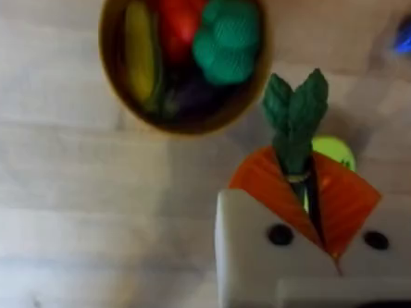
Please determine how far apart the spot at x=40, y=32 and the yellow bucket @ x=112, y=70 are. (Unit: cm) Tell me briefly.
Around 12.2cm, point to point.
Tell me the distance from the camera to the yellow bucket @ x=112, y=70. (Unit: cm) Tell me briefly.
Estimated at 29.3cm.
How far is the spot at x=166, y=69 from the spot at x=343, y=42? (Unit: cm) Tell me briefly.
~23.1cm
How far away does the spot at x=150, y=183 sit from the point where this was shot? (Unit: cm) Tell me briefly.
Roughly 39.2cm.
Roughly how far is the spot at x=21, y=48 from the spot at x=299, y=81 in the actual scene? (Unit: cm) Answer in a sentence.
It comes to 31.0cm.
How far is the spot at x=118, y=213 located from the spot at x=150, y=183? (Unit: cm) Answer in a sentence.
They're about 5.0cm apart.
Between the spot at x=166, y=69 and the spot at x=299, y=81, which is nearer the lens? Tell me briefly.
the spot at x=166, y=69
